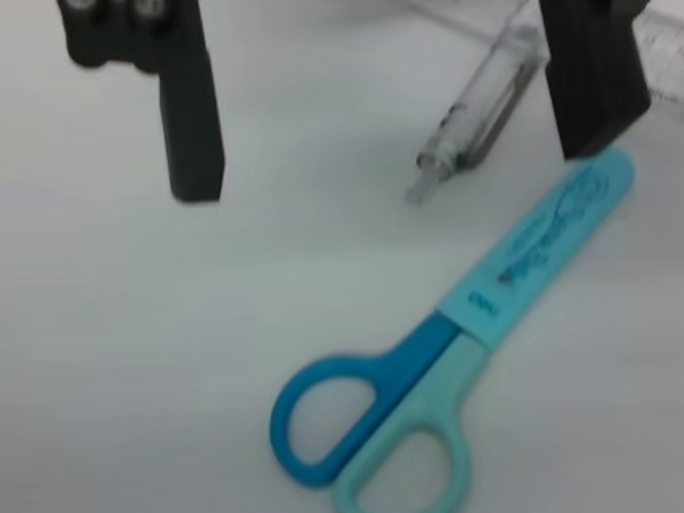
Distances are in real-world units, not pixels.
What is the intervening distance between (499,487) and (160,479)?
83 mm

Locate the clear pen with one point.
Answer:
[481, 110]

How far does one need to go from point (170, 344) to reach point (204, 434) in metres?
0.03

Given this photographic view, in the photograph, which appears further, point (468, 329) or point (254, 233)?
point (254, 233)

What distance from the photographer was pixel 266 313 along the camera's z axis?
0.864ft

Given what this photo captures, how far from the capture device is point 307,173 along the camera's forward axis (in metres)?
0.29

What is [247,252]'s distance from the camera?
27.5 centimetres

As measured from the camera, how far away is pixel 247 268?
0.27 metres

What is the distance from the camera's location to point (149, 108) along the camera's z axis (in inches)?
12.23

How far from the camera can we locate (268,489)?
237 millimetres

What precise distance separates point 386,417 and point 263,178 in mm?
88

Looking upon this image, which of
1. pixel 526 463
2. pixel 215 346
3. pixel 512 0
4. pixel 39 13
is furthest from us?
pixel 39 13

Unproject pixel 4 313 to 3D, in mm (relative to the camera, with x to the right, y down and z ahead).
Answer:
(-97, 16, 277)

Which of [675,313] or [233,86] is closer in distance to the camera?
[675,313]

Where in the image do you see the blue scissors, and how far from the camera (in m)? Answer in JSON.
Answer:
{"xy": [434, 384], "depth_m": 0.238}

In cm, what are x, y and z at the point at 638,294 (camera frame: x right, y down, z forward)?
(7.5, 1.0, 25.0)

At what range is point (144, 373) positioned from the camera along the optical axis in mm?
260

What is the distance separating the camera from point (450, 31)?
306 mm

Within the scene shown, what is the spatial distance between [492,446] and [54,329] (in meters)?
0.12
